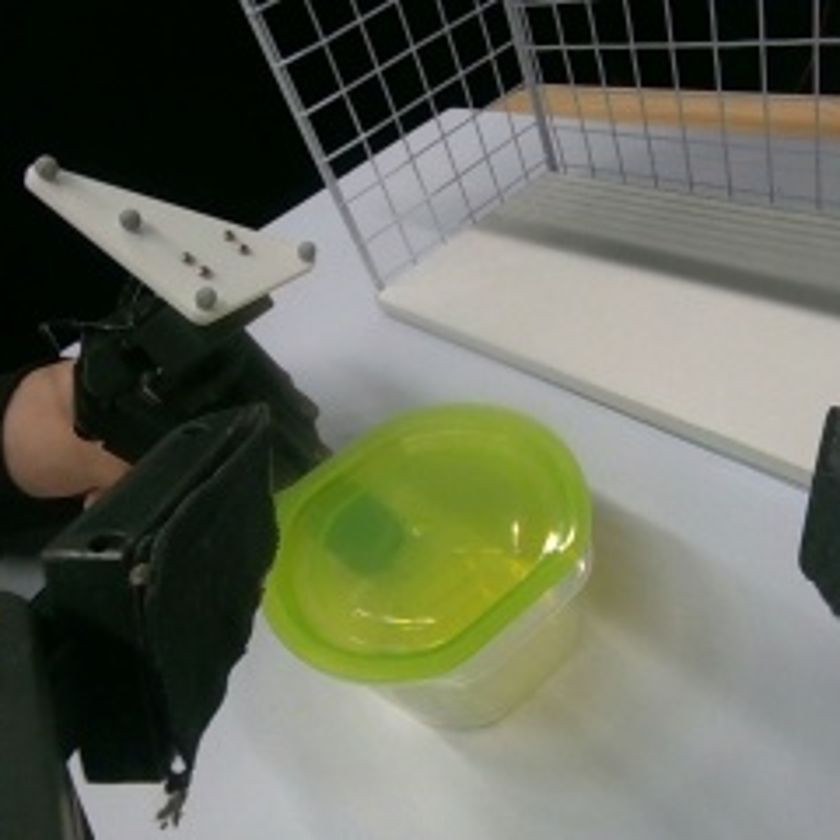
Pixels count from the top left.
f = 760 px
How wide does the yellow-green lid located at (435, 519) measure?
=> About 10.1 cm across.
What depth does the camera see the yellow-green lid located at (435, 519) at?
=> The camera is 24.7 cm from the yellow-green lid located at (435, 519).
